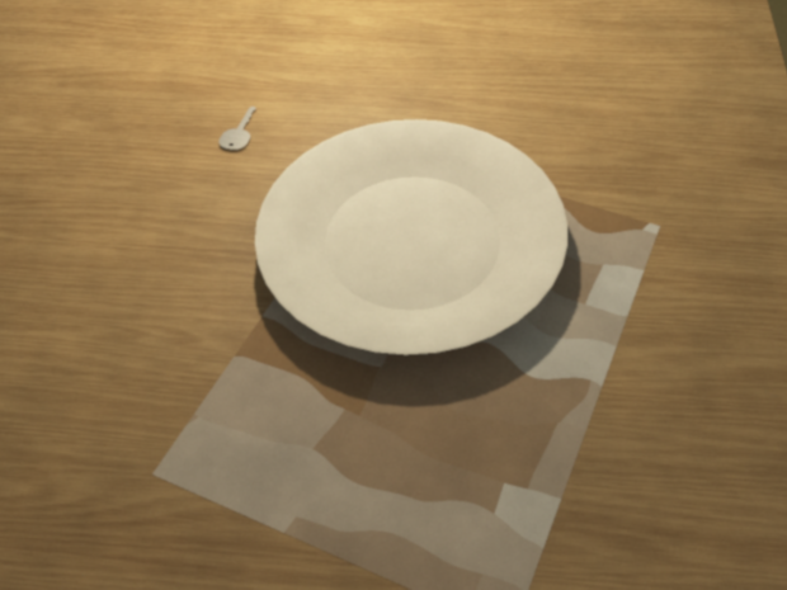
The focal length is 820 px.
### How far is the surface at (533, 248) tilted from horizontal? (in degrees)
23

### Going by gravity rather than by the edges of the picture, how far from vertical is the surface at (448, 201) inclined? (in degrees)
90

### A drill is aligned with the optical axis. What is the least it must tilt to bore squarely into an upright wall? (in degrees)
53

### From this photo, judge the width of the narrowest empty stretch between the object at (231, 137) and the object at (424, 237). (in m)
0.071

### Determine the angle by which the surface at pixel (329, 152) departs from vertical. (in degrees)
67

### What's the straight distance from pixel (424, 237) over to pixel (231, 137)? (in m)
0.217

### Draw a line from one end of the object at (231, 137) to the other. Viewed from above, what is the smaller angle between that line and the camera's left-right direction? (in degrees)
74

